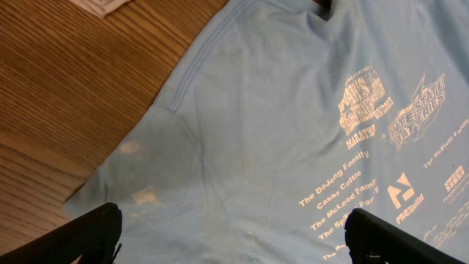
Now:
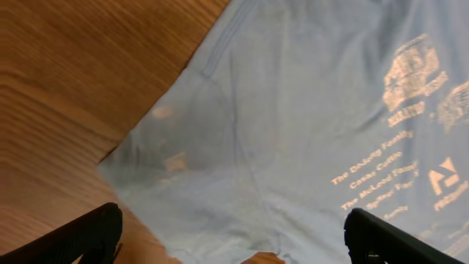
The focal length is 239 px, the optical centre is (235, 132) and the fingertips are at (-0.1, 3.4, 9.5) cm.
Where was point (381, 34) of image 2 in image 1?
[331, 67]
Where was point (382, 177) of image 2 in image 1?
[346, 196]
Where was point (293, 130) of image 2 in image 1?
[259, 157]
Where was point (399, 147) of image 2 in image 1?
[358, 167]
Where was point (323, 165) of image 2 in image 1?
[290, 188]
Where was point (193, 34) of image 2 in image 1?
[158, 72]
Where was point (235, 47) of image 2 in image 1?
[199, 83]
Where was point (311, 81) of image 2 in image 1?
[272, 111]
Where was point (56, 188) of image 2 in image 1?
[17, 231]
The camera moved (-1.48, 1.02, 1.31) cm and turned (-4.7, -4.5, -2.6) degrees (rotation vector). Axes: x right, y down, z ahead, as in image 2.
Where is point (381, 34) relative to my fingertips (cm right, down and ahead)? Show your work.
Same point in image 1: (331, 67)
Lens distortion: small
With the camera's turn undone = (331, 67) rotated by (4.7, 4.5, 2.6) degrees = (360, 48)
Disparity in x = 360 - 381 = -21 px
Pixels from centre = 360 - 235 = 125 px
Depth = (focal length * move right - pixels from centre * move ahead) / disparity = (239 * (-1.48) - 125 * 1.31) / (-21) = (-353.72 - 163.75) / (-21) = -517.47 / (-21) = 24.6 cm
Right of the camera ~ 15.2 cm
Down from the camera ~ -10.2 cm
From the fingertips = (right, down, depth) - fingertips = (15.2, -10.2, 24.6) - (-0.1, 3.4, 9.5) = (15.3, -13.6, 15.1) cm
If I closed now, would that point be between the fingertips? no
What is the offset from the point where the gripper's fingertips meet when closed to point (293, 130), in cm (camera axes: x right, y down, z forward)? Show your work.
Same point in image 1: (259, 157)
Lens distortion: small
With the camera's turn undone = (259, 157) rotated by (4.7, 4.5, 2.6) degrees = (277, 139)
Disparity in x = 277 - 293 = -16 px
Pixels from centre = 277 - 235 = 42 px
Depth = (focal length * move right - pixels from centre * move ahead) / disparity = (239 * (-1.48) - 42 * 1.31) / (-16) = (-353.72 - 55.02) / (-16) = -408.74 / (-16) = 25.5 cm
Right of the camera = (x - centre x) * depth / focal length = (293 - 235) * 25.5 / 239 = 6.2 cm
Down from the camera = (y - centre y) * depth / focal length = (130 - 132) * 25.5 / 239 = -0.2 cm
From the fingertips = (right, down, depth) - fingertips = (6.2, -0.2, 25.5) - (-0.1, 3.4, 9.5) = (6.3, -3.6, 16.0) cm
If I closed now, would that point be between the fingertips? no
